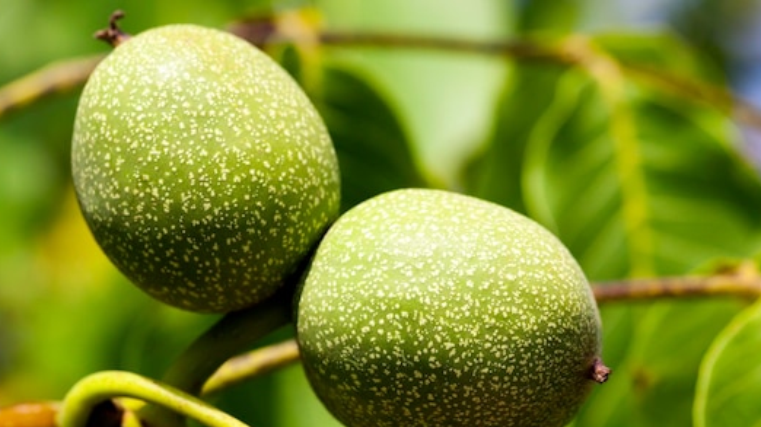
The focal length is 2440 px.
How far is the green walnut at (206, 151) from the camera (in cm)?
36.8
